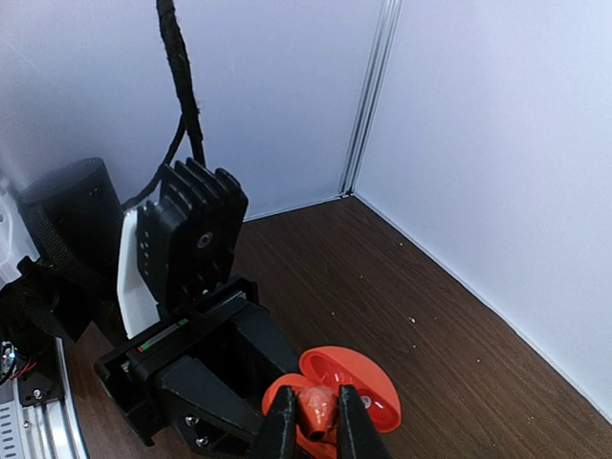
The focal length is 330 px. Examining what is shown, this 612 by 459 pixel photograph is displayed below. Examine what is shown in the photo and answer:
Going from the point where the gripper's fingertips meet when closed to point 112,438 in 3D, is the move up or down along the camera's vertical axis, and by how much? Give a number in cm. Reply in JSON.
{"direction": "down", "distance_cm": 19.9}

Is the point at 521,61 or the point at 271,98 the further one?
the point at 271,98

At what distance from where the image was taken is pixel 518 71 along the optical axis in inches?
17.81

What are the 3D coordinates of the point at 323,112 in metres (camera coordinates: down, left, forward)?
(-0.262, -0.030, 0.708)

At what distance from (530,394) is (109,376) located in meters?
0.60

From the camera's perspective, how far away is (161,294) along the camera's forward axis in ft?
0.36

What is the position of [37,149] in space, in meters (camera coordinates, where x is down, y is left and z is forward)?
(-0.124, 0.436, 0.380)

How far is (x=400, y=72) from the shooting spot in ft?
2.17

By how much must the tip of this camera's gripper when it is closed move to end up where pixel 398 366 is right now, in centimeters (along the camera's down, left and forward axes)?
(15.4, -13.0, 35.3)

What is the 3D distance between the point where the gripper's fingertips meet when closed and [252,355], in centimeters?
6.0

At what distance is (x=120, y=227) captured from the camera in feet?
0.58

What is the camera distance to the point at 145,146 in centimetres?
50.7

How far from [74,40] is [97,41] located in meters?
0.04

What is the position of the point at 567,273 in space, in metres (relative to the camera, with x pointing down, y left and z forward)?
(0.082, -0.465, 0.456)

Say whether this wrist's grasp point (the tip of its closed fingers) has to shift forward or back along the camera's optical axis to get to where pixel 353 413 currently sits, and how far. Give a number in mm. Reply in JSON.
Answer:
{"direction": "back", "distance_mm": 19}

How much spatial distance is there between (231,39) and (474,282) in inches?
26.36

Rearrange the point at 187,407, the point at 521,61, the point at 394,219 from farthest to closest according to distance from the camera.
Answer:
the point at 394,219 → the point at 521,61 → the point at 187,407

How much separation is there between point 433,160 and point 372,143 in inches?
7.15

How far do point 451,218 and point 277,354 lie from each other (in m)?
0.60

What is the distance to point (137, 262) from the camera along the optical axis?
0.11 m

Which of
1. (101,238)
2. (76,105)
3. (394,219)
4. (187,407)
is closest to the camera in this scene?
(187,407)

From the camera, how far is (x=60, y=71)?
343mm

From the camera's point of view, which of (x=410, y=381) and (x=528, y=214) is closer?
(x=410, y=381)

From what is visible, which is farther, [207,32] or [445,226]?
[445,226]

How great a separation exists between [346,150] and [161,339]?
2.483 feet

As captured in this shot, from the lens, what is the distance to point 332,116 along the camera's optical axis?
731 millimetres

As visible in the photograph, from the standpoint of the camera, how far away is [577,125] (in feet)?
1.29
